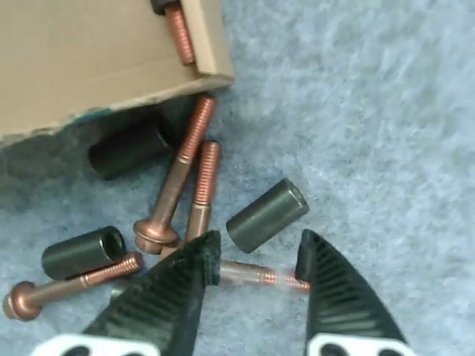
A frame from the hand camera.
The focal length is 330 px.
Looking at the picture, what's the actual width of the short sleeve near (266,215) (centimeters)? 1.7 centimeters.
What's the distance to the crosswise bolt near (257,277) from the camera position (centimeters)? 16.2 centimeters.
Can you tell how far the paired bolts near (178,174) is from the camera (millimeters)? 150 millimeters.
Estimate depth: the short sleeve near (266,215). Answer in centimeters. 14.5 centimeters.
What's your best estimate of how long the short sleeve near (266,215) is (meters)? 0.037 meters.
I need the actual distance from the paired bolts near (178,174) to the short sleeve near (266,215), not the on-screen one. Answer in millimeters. 43 millimeters.
